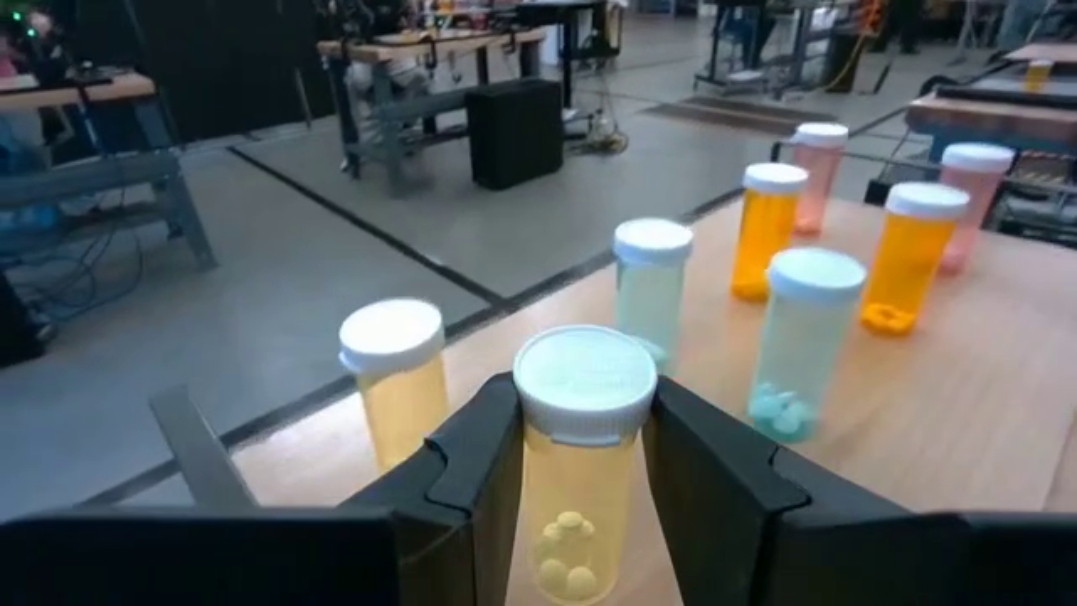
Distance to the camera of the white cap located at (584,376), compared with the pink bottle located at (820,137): closer.
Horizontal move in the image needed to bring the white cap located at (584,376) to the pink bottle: right.
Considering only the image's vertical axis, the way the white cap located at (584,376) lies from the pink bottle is down.
